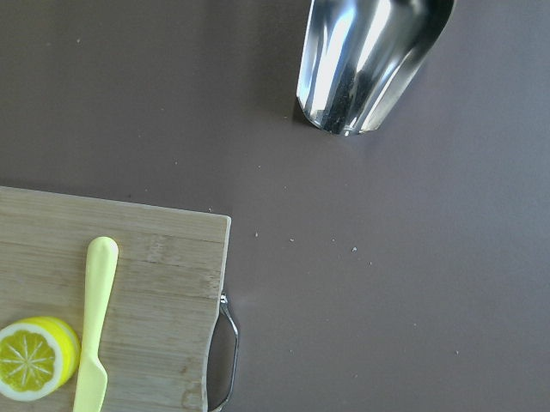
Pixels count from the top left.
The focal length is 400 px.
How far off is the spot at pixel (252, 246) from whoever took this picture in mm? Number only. 325
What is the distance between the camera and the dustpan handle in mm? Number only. No dustpan handle visible
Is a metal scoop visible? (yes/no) Yes
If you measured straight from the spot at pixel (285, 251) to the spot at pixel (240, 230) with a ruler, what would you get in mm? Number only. 41
